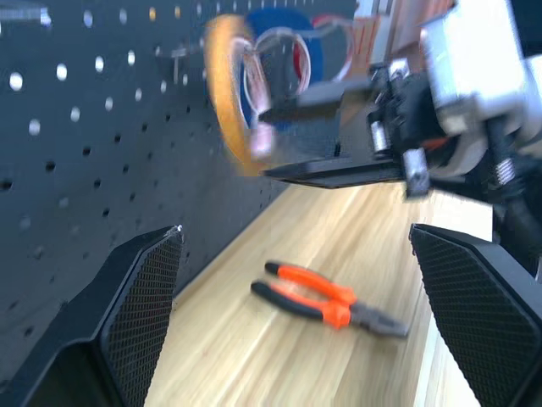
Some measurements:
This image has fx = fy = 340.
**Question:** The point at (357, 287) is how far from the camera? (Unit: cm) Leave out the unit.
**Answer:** 36.5

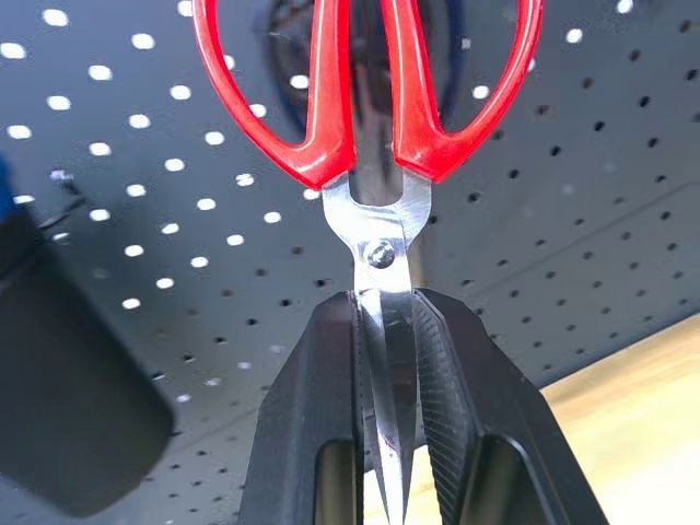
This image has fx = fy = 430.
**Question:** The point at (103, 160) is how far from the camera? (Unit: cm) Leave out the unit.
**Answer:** 19.0

